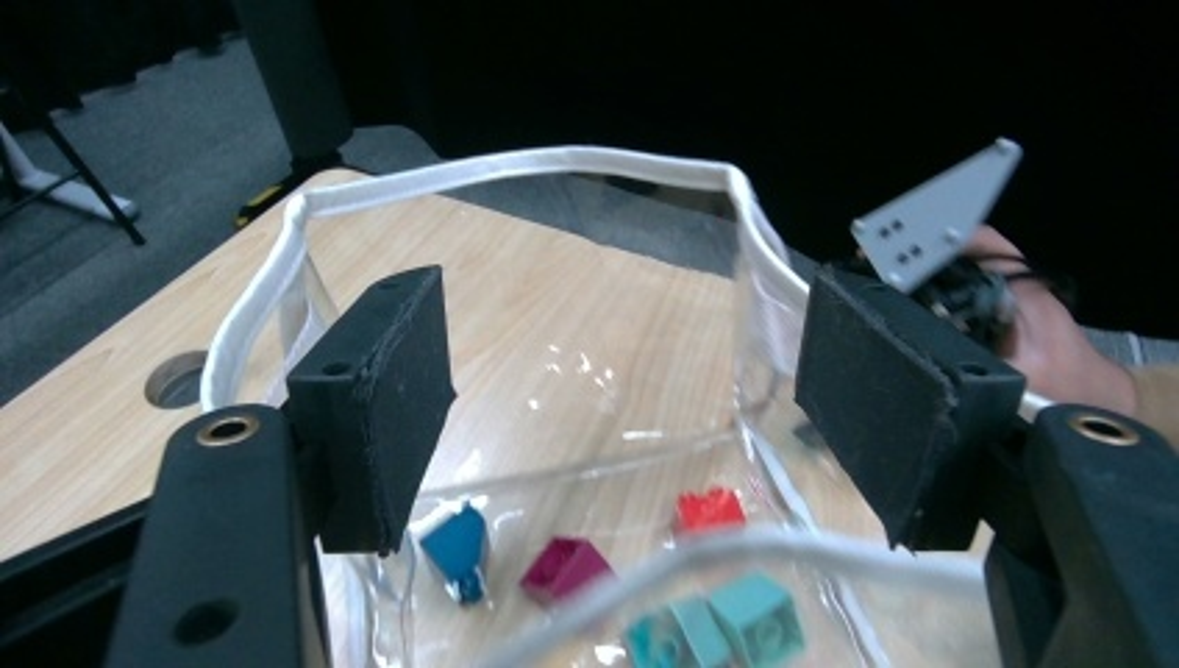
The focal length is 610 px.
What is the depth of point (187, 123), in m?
1.936
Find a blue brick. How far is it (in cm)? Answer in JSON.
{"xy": [457, 541], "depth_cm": 29.4}
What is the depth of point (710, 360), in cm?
42.3
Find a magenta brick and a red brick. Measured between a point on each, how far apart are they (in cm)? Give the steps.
Magenta brick: pixel (565, 569), depth ≈ 28.8 cm
Red brick: pixel (710, 510), depth ≈ 30.9 cm
Gap across the image ≈ 7.6 cm
Depth gap = 30.9 - 28.8 = 2.1 cm
Total distance = √(gap across the image² + depth gap²) = √(7.6² + 2.1²) = 7.9 cm
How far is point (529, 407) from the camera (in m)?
0.391
